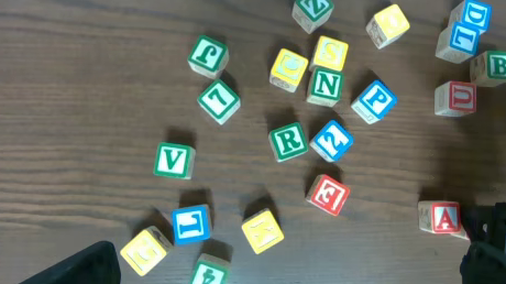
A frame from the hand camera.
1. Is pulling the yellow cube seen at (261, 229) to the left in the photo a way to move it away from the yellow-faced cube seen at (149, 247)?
no
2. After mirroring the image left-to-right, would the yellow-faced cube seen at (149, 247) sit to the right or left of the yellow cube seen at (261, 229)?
right
